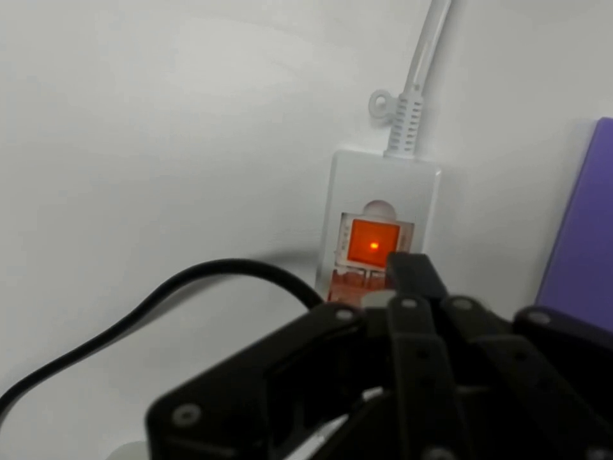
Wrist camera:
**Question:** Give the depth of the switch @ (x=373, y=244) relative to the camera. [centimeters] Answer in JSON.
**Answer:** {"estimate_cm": 21.1}

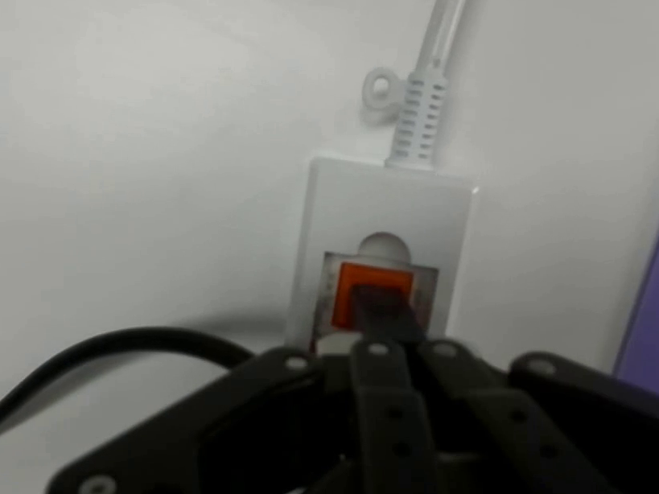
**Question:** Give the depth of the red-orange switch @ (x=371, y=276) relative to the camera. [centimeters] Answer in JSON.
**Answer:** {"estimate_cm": 17.2}

